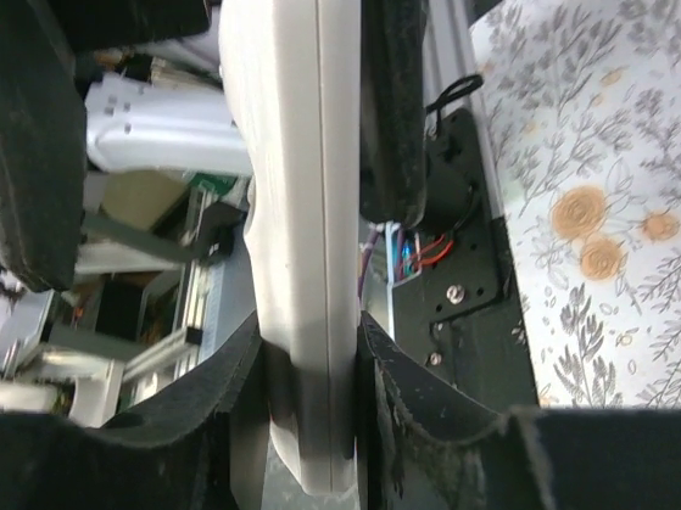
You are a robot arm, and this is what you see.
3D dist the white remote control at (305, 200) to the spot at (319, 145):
0.009 m
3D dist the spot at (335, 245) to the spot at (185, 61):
0.565 m
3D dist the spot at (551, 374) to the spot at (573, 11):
0.301 m
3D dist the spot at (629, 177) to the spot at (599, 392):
0.143 m
